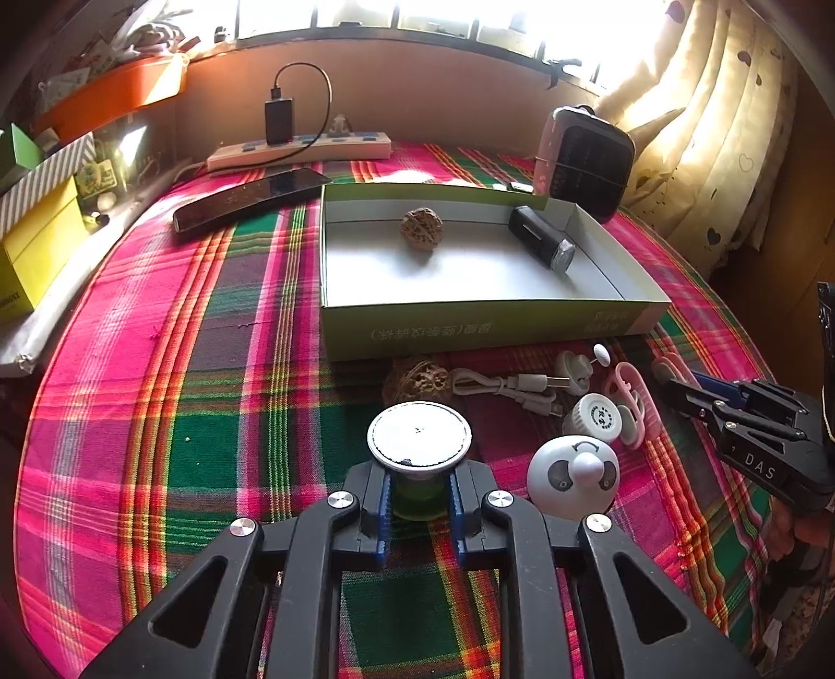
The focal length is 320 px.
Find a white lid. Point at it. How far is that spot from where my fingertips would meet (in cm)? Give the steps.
Where the fingertips would meet: at (416, 439), depth: about 13.1 cm
White lid: at (416, 437), depth: about 10.2 cm
Ahead = object depth - fingertip depth = 10.2 - 13.1 = -2.9 cm
Right of the fingertips: about 0.0 cm
Down from the fingertips: about -0.8 cm
Distance = sqrt(ahead^2 + right^2 + down^2) = sqrt((-2.9)^2 + 0.0^2 + (-0.8)^2) = 3.0 cm
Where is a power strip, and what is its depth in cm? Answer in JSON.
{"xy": [358, 144], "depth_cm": 35.3}
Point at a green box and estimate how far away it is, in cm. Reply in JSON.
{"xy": [407, 319], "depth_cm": 14.0}
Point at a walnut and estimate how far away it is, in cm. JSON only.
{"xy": [421, 227], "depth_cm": 20.9}
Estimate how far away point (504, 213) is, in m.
0.265
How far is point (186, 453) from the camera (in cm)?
11.3
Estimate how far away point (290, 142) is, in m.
0.342
